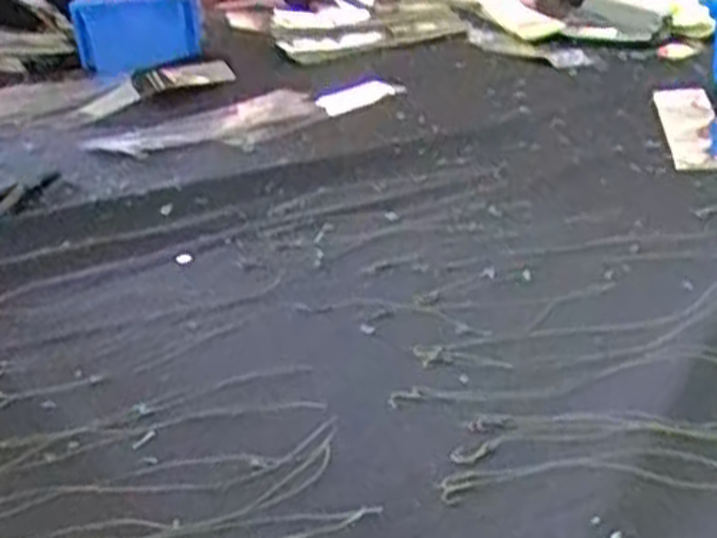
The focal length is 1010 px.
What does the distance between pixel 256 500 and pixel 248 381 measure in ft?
0.288

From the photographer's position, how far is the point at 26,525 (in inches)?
14.77

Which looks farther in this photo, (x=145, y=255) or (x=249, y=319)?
(x=145, y=255)

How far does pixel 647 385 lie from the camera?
1.376ft

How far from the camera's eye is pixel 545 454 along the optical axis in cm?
38.4

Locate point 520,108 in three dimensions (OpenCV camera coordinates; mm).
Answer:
(131, -130, 822)

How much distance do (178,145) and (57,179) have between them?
4.92 inches

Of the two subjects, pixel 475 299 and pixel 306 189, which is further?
pixel 306 189

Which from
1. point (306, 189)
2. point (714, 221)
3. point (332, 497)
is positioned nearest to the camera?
point (332, 497)

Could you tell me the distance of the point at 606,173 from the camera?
676mm

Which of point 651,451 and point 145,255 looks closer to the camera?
point 651,451

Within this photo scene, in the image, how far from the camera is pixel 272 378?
449 mm

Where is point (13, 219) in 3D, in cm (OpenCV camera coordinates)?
(-22.2, -3.2, 65.1)

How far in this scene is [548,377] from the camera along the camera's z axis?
1.436 ft

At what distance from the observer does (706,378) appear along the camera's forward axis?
0.416 m

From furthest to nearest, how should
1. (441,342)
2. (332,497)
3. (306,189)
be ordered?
(306,189) → (441,342) → (332,497)

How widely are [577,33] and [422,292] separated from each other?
0.604 metres

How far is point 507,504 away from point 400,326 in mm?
143

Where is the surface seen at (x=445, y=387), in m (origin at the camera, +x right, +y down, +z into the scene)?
(0.038, 0.051, 0.438)

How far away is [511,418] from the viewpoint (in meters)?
0.410

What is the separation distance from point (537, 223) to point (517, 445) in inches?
9.02

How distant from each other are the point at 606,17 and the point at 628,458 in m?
0.724

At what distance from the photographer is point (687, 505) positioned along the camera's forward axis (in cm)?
35.3
